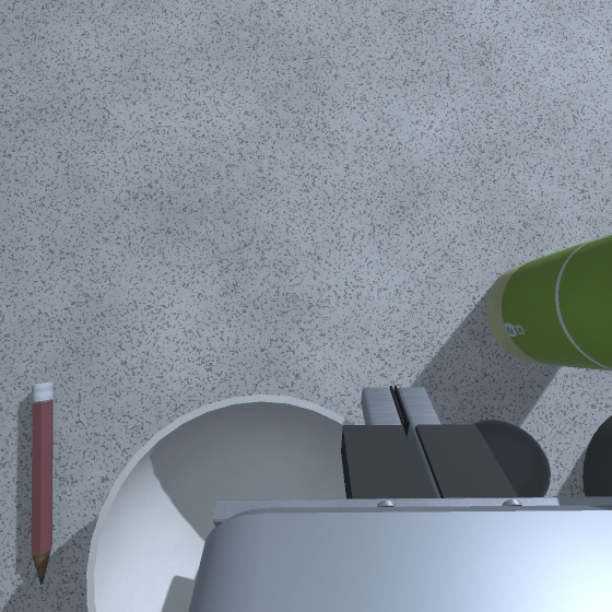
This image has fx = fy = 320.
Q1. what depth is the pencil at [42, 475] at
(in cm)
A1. 17.3 centimeters from the camera.

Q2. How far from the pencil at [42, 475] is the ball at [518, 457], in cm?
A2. They're about 24.2 centimeters apart.

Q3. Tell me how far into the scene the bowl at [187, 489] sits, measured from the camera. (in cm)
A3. Roughly 17.2 centimeters.

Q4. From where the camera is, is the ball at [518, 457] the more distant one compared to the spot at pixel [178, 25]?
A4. no

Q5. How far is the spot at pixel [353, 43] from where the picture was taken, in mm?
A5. Roughly 217 millimeters.

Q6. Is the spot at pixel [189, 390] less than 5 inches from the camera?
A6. no

